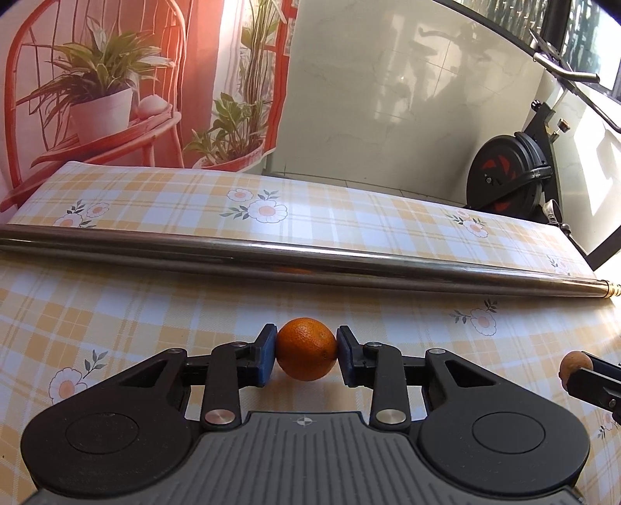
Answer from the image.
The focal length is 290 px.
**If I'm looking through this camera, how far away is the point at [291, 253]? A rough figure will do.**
20 cm

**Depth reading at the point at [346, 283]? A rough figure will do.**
21 cm

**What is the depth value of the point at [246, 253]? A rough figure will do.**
20 cm

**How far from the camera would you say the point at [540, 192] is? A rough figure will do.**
81 cm

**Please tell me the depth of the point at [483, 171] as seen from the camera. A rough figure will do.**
111 cm

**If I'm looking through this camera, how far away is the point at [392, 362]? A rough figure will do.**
9 cm

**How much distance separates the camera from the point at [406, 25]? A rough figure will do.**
85 cm

